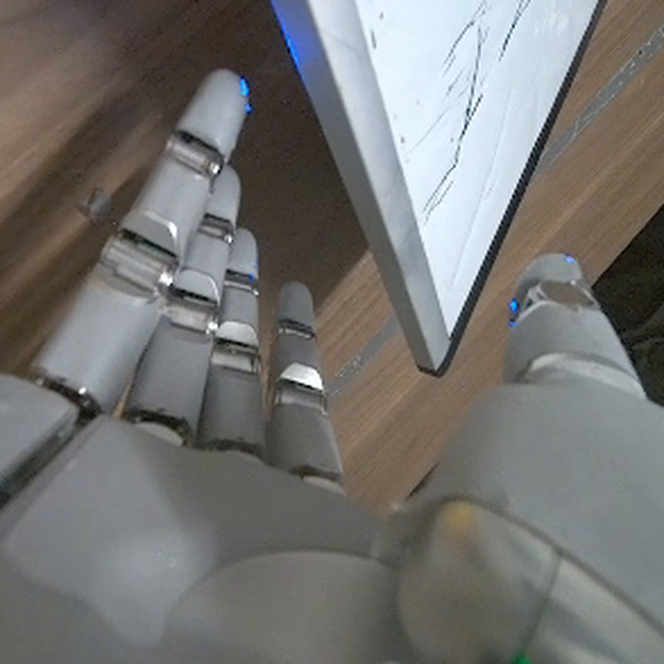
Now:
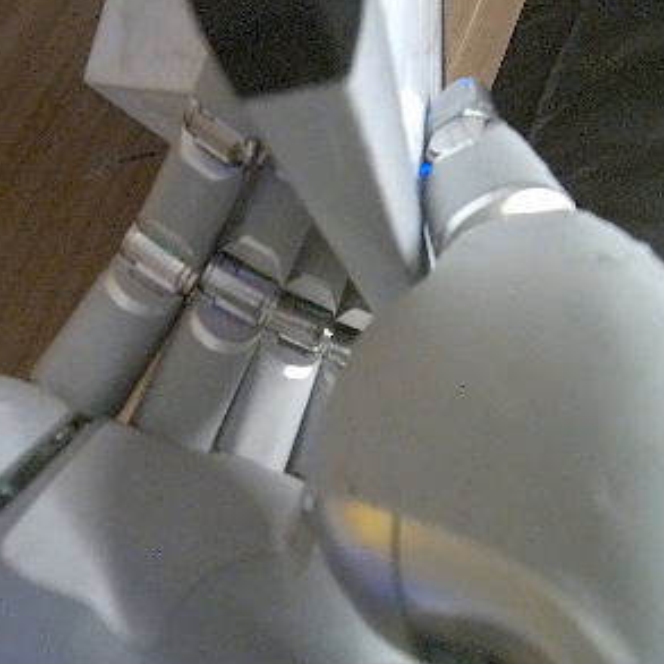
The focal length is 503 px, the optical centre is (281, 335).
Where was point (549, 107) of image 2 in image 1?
out of view
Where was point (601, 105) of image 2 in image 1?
out of view
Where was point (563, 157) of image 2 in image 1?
out of view
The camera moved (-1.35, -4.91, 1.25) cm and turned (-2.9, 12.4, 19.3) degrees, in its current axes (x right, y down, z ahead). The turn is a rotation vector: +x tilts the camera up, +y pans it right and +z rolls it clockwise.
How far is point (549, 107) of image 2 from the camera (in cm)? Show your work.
Match in image 1: out of view, so can't triangulate
Estimated depth ≈ 67.8 cm
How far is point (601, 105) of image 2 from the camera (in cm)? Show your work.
Match in image 1: out of view, so can't triangulate
Estimated depth ≈ 65.1 cm
